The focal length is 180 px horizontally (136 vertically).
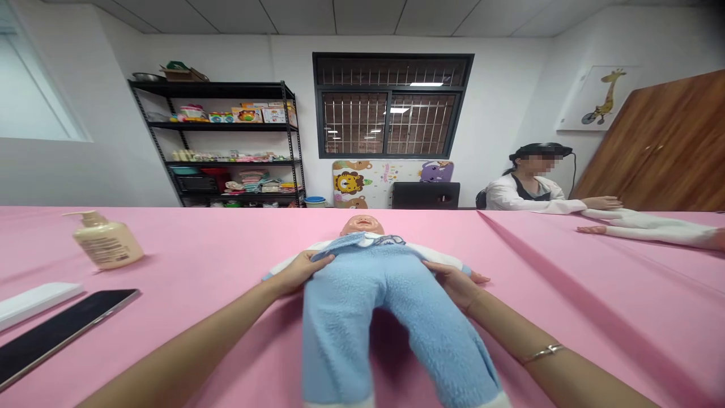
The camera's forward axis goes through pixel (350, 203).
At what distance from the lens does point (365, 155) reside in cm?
228.6

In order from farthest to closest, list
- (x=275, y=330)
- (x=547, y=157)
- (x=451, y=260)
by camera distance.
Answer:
(x=547, y=157), (x=451, y=260), (x=275, y=330)

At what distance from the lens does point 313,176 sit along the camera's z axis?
237.0 centimetres

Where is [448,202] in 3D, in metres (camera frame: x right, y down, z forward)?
(1.382, -0.016, 2.535)

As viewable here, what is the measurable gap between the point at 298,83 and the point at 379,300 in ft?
8.543

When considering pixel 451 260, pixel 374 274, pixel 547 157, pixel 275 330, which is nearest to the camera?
pixel 374 274

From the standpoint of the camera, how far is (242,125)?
6.568ft

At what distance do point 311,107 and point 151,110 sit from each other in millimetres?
1676

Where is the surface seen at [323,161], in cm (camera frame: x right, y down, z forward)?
(-33.0, -68.3, 223.3)

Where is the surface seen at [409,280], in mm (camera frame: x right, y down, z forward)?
(77, 133, 234)

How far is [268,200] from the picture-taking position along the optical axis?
2367 mm

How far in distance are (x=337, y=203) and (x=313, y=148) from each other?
37.34 inches

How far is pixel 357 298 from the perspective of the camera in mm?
207

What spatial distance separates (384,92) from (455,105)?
872 mm

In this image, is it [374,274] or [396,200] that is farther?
[396,200]

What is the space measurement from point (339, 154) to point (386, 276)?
2.239 meters

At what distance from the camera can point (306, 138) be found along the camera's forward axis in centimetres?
216.5

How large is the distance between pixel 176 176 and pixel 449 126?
11.974 ft

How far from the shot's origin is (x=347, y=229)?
0.439 meters

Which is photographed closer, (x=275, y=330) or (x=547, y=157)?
(x=275, y=330)

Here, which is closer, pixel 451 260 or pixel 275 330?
pixel 275 330

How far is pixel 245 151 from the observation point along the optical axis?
86.16 inches

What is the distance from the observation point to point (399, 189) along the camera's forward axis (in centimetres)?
242.5
